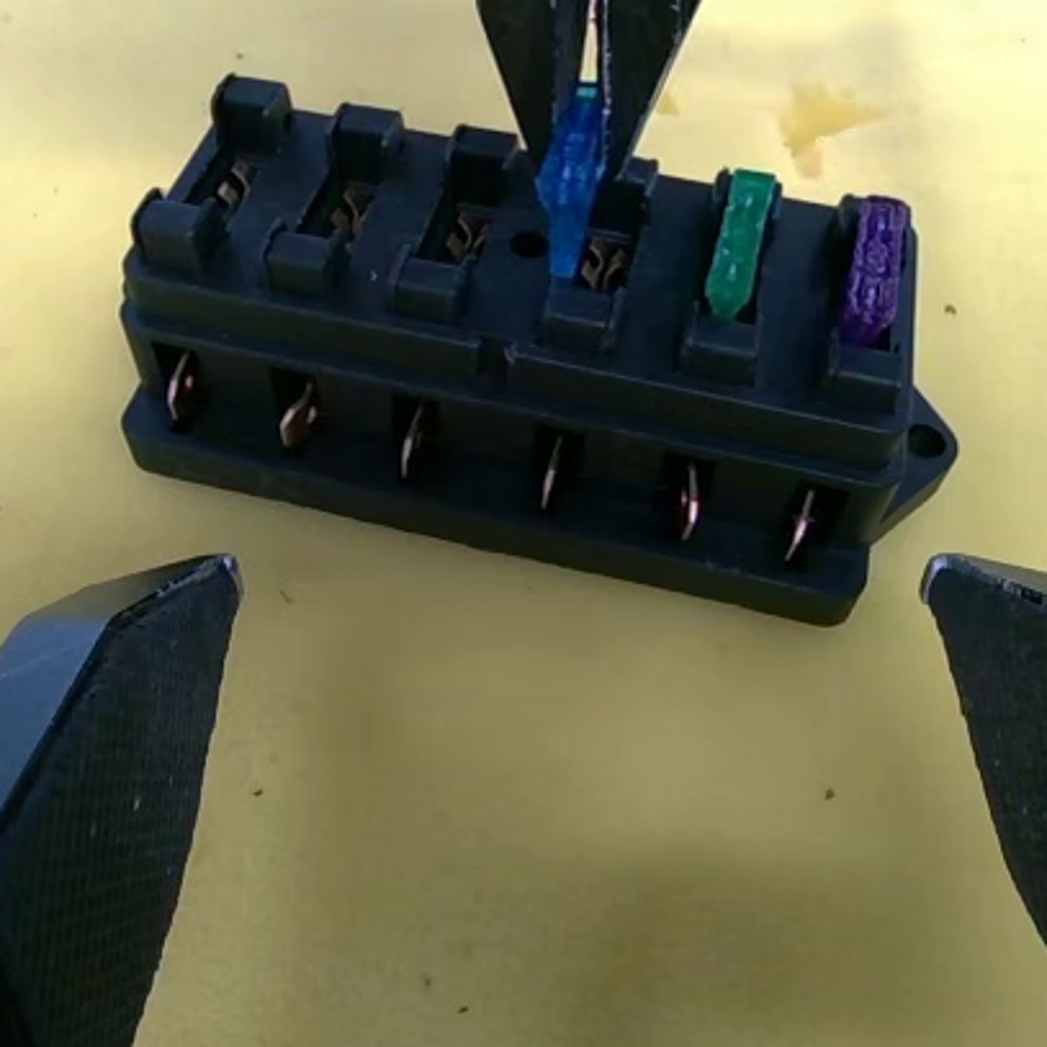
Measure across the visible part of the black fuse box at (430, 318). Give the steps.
True size ≈ 10.3 cm
Endpoints: (131, 251), (952, 437)
Apparent size = √((952 − 131)² + (437 − 251)²) = 842 px
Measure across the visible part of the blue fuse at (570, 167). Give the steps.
True size ≈ 2.2 cm
Endpoints: (552, 277), (584, 84)
Apparent size = √((584 − 552)² + (277 − 84)²) = 196 px
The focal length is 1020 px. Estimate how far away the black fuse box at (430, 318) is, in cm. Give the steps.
Depth = focal length × true size / apparent size = 1020 × 10.3 / 842 = 12.5 cm
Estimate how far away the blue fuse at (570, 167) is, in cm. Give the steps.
Depth = focal length × true size / apparent size = 1020 × 2.2 / 196 = 11.4 cm
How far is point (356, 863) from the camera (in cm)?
10.6
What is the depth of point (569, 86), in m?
0.114
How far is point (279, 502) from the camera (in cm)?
13.3
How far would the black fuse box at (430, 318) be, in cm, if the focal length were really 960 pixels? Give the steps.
Depth = focal length × true size / apparent size = 960 × 10.3 / 842 = 11.7 cm
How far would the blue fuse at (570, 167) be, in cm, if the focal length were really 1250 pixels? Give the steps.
Depth = focal length × true size / apparent size = 1250 × 2.2 / 196 = 14.0 cm
